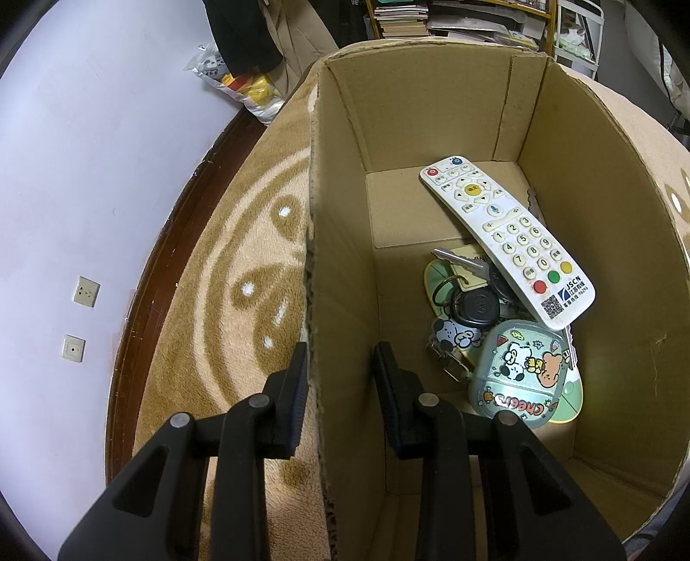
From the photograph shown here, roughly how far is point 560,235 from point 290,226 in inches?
8.39

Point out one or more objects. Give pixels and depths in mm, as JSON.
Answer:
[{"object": "cardboard box", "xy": [431, 99], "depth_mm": 130}, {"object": "white remote", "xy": [504, 233], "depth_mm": 129}]

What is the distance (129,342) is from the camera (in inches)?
29.42

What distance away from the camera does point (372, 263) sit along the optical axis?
0.545 ft

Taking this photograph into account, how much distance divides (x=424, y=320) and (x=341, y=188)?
93 mm

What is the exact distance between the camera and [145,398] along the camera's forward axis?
21.0 cm

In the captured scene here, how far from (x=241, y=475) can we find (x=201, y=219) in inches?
42.26

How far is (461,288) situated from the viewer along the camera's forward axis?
0.467ft

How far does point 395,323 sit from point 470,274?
2.12 inches

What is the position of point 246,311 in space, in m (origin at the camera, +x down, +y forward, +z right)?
(0.024, 0.208, -0.078)

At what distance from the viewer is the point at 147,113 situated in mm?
580

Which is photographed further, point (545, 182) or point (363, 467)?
point (545, 182)

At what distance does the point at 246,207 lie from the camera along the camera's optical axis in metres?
0.248

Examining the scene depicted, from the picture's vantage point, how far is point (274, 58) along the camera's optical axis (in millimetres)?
670

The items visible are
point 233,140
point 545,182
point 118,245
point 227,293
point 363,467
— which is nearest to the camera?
point 363,467

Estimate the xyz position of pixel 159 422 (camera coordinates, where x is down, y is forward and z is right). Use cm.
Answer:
(14.2, 19.4, -18.4)

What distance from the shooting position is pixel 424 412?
69 mm

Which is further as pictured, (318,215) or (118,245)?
(118,245)
